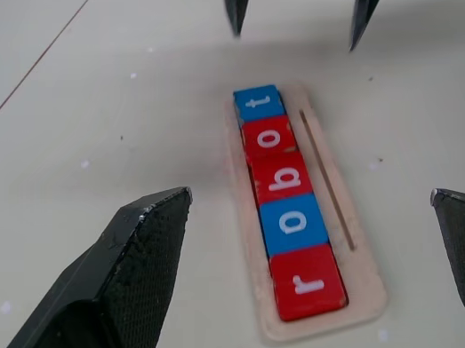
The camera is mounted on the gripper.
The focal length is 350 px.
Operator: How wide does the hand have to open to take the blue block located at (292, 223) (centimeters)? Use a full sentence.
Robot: The real width of the blue block located at (292, 223) is roughly 3.0 centimeters.
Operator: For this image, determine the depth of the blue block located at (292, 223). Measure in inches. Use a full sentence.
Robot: The camera sees the blue block located at (292, 223) at a depth of 6.9 inches.
